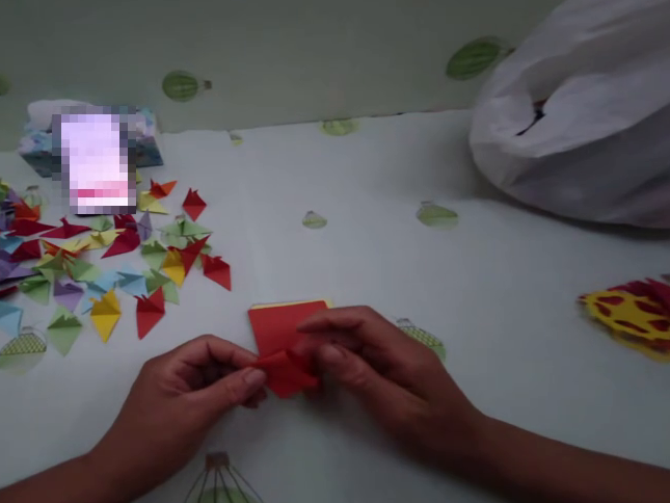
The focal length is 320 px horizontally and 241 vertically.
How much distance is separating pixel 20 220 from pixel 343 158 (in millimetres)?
435

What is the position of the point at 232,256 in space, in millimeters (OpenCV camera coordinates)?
(-104, 7, 328)

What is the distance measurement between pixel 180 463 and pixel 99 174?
377mm

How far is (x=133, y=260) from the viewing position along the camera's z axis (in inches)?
11.68

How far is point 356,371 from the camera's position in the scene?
0.20m

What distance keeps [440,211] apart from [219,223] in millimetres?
249

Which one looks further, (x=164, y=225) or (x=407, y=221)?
(x=407, y=221)

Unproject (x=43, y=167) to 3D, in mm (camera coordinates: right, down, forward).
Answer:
(-374, -152, 332)

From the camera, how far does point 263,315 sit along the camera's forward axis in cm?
28.3

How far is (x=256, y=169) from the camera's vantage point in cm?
43.5

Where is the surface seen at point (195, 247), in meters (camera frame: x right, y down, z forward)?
(-0.139, -0.006, 0.310)

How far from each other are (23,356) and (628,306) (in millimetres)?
530

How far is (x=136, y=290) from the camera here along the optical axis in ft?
0.91

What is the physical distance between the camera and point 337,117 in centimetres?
54.6

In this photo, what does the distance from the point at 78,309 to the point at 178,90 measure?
0.39m

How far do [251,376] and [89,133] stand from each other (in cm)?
39.0

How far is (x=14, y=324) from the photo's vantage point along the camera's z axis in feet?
0.73

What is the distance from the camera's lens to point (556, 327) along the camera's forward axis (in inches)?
14.22

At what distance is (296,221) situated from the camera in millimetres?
383

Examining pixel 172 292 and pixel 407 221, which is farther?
pixel 407 221

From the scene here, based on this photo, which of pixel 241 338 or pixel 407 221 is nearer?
pixel 241 338
